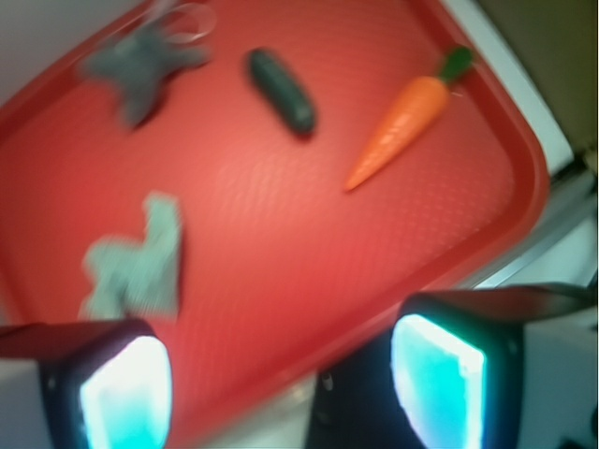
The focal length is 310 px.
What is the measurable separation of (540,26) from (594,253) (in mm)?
178

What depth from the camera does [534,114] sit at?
0.756 feet

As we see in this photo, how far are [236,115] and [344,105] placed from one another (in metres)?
0.081

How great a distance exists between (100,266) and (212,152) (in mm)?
108

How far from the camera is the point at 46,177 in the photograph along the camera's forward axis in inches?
9.17

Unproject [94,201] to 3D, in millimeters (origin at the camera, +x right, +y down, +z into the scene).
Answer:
(-146, -21, 230)

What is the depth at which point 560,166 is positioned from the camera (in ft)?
0.744

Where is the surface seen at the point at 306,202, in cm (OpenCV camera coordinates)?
(1.6, -1.9, 22.3)

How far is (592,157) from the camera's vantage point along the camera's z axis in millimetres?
210

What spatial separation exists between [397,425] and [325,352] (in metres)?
0.068

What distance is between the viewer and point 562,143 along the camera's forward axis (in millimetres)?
229

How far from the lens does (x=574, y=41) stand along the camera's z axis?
18.4 centimetres

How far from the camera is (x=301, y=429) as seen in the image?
216mm

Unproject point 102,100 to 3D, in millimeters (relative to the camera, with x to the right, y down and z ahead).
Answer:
(-143, -101, 233)

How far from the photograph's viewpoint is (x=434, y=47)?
8.90 inches

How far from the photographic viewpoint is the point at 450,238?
21.8 cm

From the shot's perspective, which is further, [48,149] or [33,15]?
[48,149]

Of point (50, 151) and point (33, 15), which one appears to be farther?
point (50, 151)

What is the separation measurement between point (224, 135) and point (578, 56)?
0.860 ft

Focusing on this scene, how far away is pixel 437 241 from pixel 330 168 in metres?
0.093
